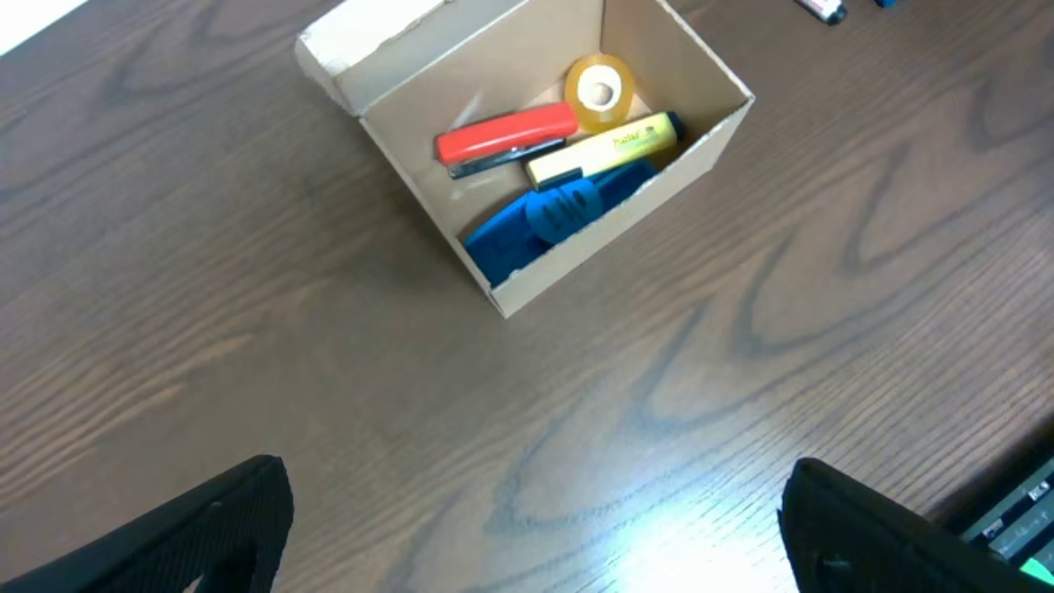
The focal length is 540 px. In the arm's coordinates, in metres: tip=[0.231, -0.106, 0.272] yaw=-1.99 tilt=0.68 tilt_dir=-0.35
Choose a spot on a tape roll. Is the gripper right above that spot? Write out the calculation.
Tape roll: at (598, 91)
Where the gripper would land: (551, 436)
Offset right in the image ≈ 0.037 m
Offset up in the image ≈ 0.252 m
Image right, in the arm's axes = (cos(yaw), sin(yaw)) = (cos(-1.99), sin(-1.99)) = (-0.407, -0.913)
Image up, in the arm's axes = (-sin(yaw), cos(yaw)) = (0.913, -0.407)
Move = offset right × image right + offset up × image up = 0.037 × (-0.407, -0.913) + 0.252 × (0.913, -0.407) = (0.215, -0.136) m
Target = tip + move = (0.231, -0.106) + (0.215, -0.136) = (0.446, -0.242) m
Distance to move = √(0.215² + (-0.136)²) = 0.254 m
Lined up (within 0.02 m)? 0.254 ≥ 0.02, so no
